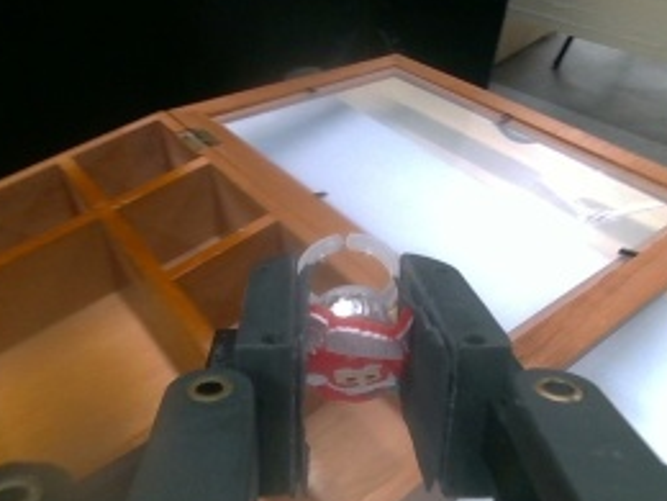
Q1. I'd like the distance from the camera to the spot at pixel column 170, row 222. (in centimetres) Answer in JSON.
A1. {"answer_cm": 29.5}

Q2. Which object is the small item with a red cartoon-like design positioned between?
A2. The two dark gripper jaws

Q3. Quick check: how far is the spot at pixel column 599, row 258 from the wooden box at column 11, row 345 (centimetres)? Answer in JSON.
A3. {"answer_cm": 28.6}

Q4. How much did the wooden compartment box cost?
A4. Can't tell from the photo

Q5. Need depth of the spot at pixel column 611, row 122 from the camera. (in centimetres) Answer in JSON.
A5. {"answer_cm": 166.9}

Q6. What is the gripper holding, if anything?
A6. It is holding a small ring-like item with a clear band and a red decorated front.

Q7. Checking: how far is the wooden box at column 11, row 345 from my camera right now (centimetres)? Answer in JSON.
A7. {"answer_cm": 26.9}

